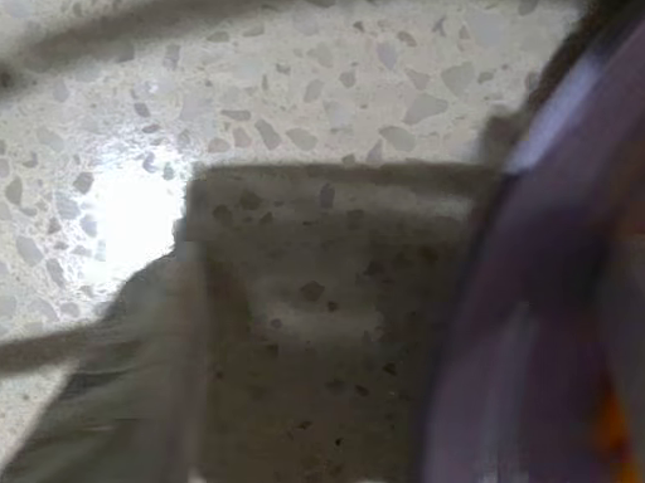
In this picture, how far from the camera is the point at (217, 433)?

14.5 cm

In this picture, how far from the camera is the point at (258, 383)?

14.1 cm

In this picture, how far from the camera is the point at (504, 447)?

12.2 cm

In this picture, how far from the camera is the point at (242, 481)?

14.7 cm

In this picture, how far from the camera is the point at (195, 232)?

13.4 cm

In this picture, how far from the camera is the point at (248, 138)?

12.9 cm

